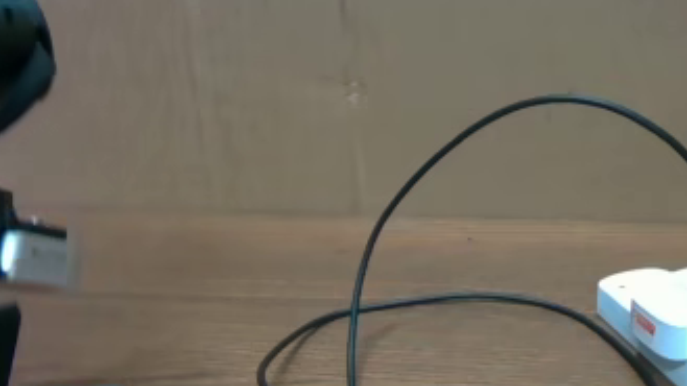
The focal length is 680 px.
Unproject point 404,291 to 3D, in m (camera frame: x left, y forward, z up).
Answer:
(-0.047, 0.514, -0.075)

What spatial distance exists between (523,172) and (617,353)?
232 mm

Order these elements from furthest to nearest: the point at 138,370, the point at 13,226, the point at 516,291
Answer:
the point at 516,291 > the point at 138,370 > the point at 13,226

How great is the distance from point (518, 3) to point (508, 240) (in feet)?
0.654

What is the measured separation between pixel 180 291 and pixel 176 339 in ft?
0.236

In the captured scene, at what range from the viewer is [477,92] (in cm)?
59.2

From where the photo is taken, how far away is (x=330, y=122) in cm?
64.0

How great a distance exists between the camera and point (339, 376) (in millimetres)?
420

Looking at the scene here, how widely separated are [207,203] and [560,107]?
355 millimetres

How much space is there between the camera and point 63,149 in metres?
0.729

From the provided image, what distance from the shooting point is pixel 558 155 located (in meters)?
0.589

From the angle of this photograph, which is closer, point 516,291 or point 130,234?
point 516,291

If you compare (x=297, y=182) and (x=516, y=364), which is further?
(x=297, y=182)

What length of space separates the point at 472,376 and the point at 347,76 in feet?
1.034

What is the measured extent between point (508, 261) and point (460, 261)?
0.130ft

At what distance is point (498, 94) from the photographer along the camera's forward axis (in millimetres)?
588

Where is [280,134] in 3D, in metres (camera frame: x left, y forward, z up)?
(0.055, 0.658, 0.053)

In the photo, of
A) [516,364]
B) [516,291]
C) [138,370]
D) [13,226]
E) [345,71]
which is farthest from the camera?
[345,71]

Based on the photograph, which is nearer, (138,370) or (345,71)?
(138,370)

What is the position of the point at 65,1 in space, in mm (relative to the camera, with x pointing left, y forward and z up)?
(243, 672, 170)

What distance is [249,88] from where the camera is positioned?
2.136 ft

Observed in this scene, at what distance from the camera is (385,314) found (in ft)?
1.588

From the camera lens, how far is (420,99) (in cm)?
60.8
